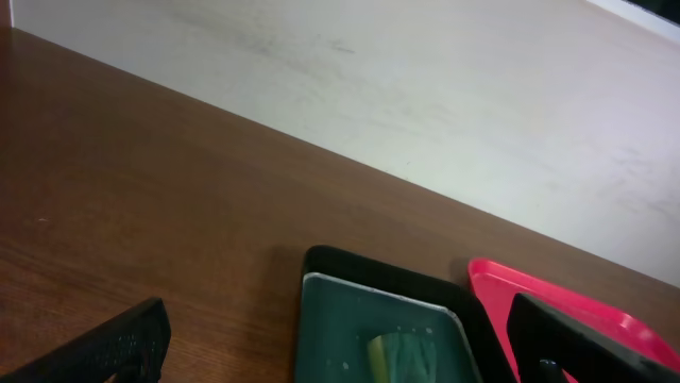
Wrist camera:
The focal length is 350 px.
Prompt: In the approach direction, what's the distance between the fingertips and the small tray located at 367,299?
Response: About 7.5 inches.

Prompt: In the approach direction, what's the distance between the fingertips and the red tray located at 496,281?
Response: About 11.7 inches.

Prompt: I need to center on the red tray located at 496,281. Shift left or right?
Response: Right, judging by the image.

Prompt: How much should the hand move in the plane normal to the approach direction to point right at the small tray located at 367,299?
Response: The gripper should go 1.0 inches right and 6.9 inches down.

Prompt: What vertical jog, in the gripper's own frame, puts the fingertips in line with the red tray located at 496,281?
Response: In the tool frame, the vertical correction needed to align with the red tray located at 496,281 is 9.6 inches down.

